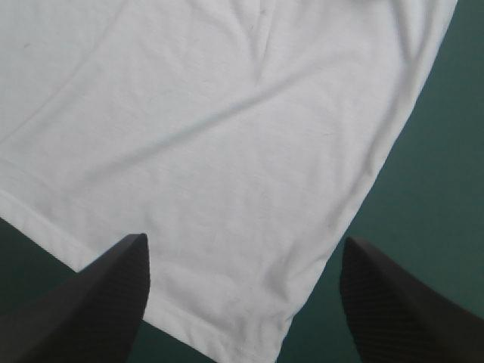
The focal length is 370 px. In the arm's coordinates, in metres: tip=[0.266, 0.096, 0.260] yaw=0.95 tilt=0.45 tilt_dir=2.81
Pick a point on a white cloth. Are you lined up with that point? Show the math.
White cloth: pixel (228, 130)
Spot straight below the gripper: (271, 219)
Offset right in the image: about -0.038 m
Offset up in the image: about 0.071 m
Image right, in the arm's axes = (cos(yaw), sin(yaw)) = (cos(0.95), sin(0.95)) = (0.582, 0.813)
Image up, in the arm's axes = (-sin(yaw), cos(yaw)) = (-0.813, 0.582)
Move = offset right * image right + offset up * image up = -0.038 * (0.582, 0.813) + 0.071 * (-0.813, 0.582) = (-0.080, 0.010) m
New position = tip + move = (0.266, 0.096) + (-0.080, 0.010) = (0.186, 0.106) m
Length of the move = sqrt((-0.080)^2 + 0.010^2) = 0.081 m
Lined up (within 0.02 m)? 0.081 >= 0.02, so no
